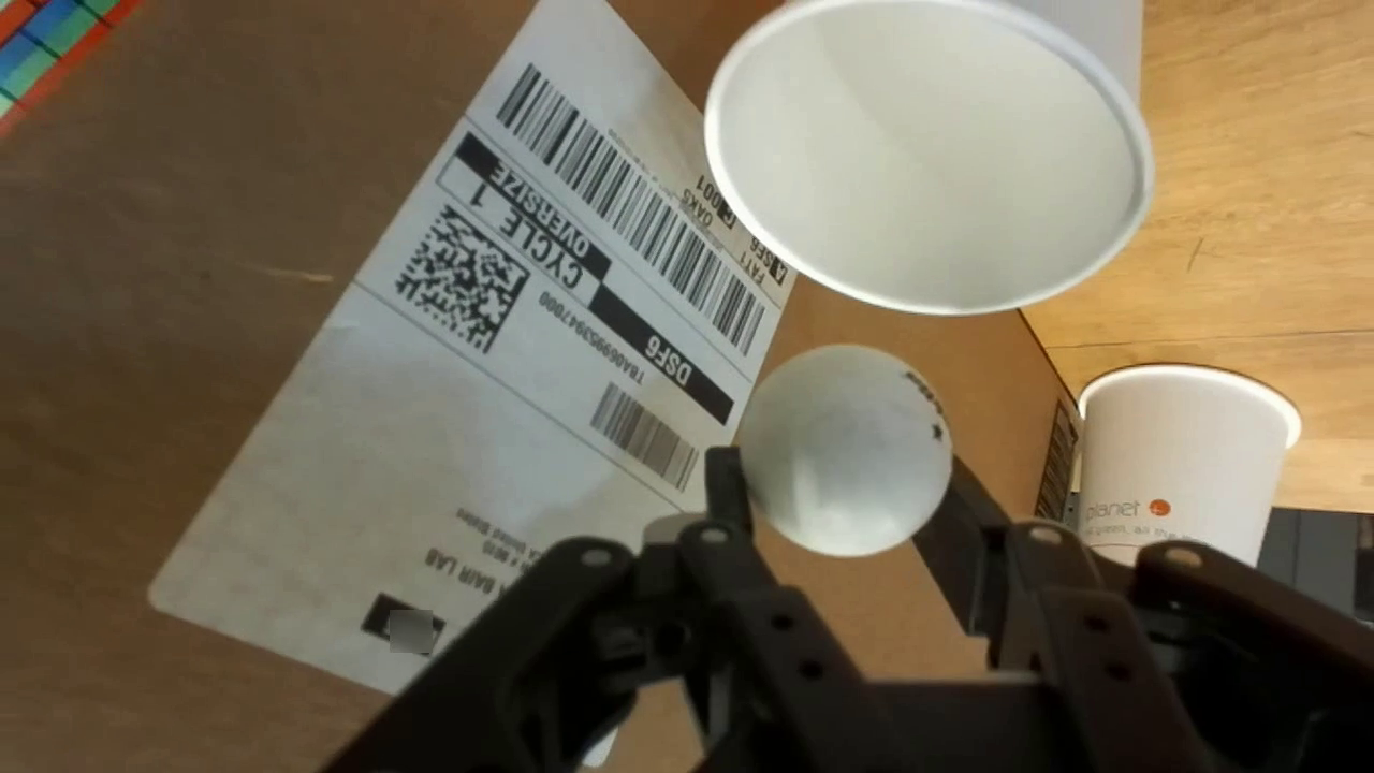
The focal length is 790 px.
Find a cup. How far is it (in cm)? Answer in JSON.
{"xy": [932, 162], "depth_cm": 18.8}
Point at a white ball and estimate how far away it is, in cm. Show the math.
Location: (846, 449)
Edges: (812, 351), (879, 551)
Size in pixels = √((879 − 812)² + (551 − 351)²) = 211 px
True size ≈ 4.2 cm
Depth = focal length × true size / size in pixels = 790 × 4.2 / 211 = 15.7 cm
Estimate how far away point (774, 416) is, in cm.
15.6
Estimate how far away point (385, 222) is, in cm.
14.6
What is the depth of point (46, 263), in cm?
11.4
